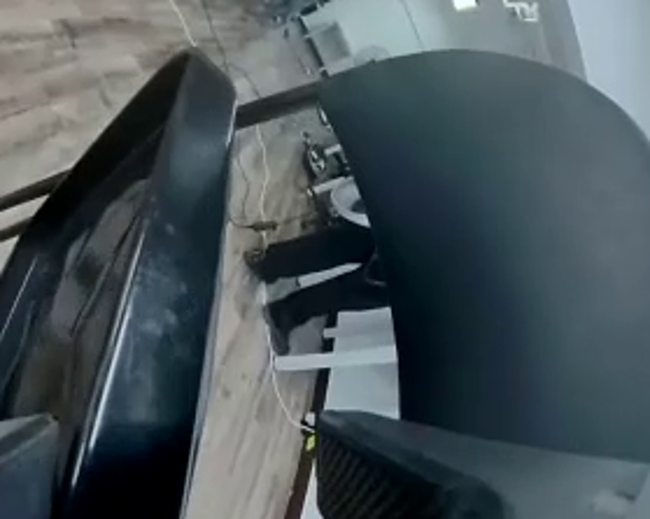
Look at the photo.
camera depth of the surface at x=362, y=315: 2.8 m
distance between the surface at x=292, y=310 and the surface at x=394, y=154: 1.7 m
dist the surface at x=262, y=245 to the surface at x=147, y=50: 1.2 m
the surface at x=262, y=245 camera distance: 2.0 m
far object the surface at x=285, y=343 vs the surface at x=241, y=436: the surface at x=285, y=343
